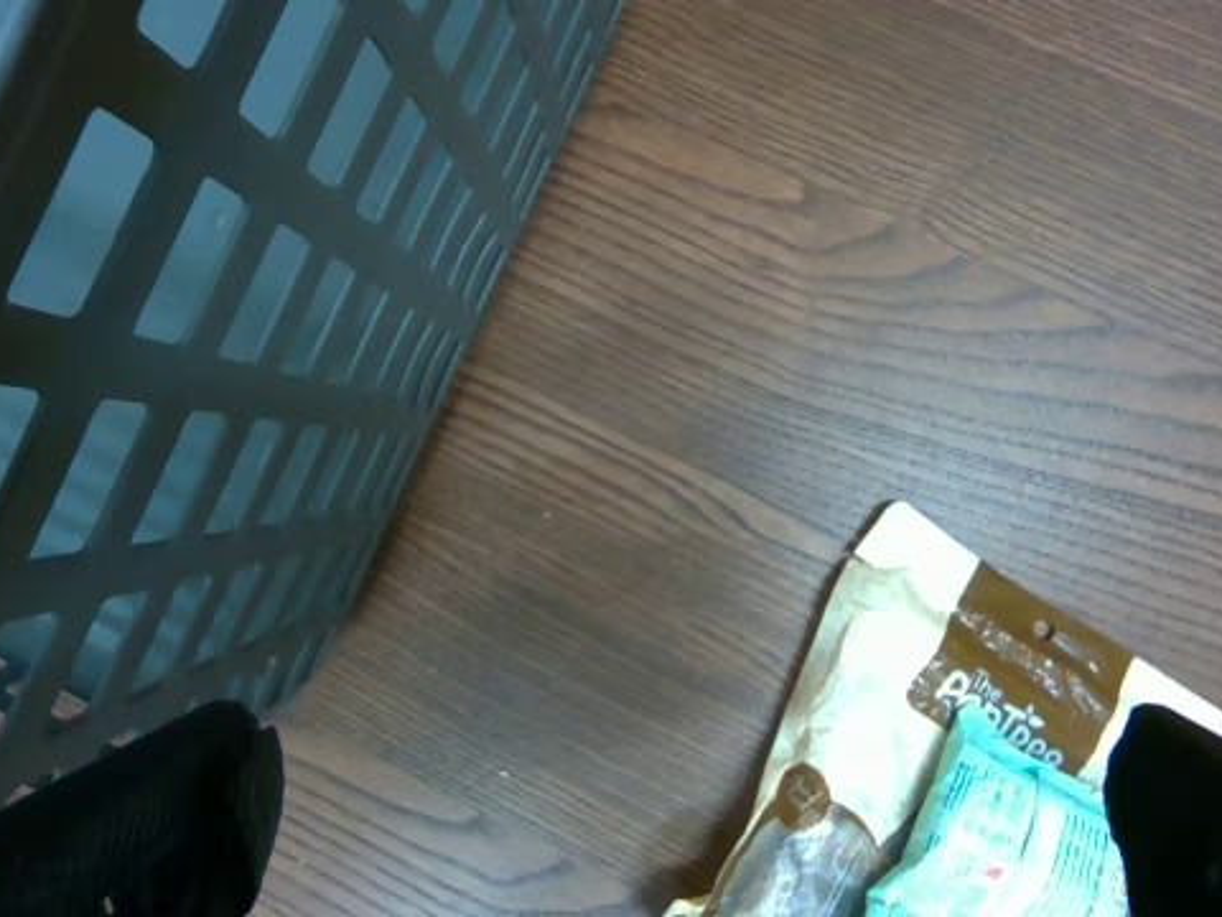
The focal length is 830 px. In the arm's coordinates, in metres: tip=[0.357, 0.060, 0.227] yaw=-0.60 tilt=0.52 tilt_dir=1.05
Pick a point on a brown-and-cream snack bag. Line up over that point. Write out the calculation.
Brown-and-cream snack bag: pixel (943, 640)
Spot straight below the gripper: (688, 583)
Error right in the picture ~ 0.096 m
Error up in the picture ~ -0.019 m
Picture right, in the arm's axes = (cos(yaw), sin(yaw)) = (cos(-0.60), sin(-0.60)) = (0.825, -0.565)
Picture up, in the arm's axes = (-sin(yaw), cos(yaw)) = (0.565, 0.825)
Move = error right * picture right + error up * picture up = 0.096 * (0.825, -0.565) + (-0.019) * (0.565, 0.825) = (0.068, -0.070) m
New position = tip + move = (0.357, 0.060) + (0.068, -0.070) = (0.425, -0.010) m
Distance to move = sqrt(0.068**2 + (-0.070)**2) = 0.098 m
Already lined up (within 0.02 m)? 0.098 >= 0.02, so no
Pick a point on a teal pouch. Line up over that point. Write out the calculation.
Teal pouch: pixel (1009, 849)
Spot straight below the gripper: (688, 583)
Error right in the picture ~ 0.111 m
Error up in the picture ~ -0.084 m
Picture right, in the arm's axes = (cos(yaw), sin(yaw)) = (cos(-0.60), sin(-0.60)) = (0.825, -0.565)
Picture up, in the arm's axes = (-sin(yaw), cos(yaw)) = (0.565, 0.825)
Move = error right * picture right + error up * picture up = 0.111 * (0.825, -0.565) + (-0.084) * (0.565, 0.825) = (0.044, -0.132) m
New position = tip + move = (0.357, 0.060) + (0.044, -0.132) = (0.401, -0.072) m
Distance to move = sqrt(0.044**2 + (-0.132)**2) = 0.139 m
Already lined up (within 0.02 m)? 0.139 >= 0.02, so no
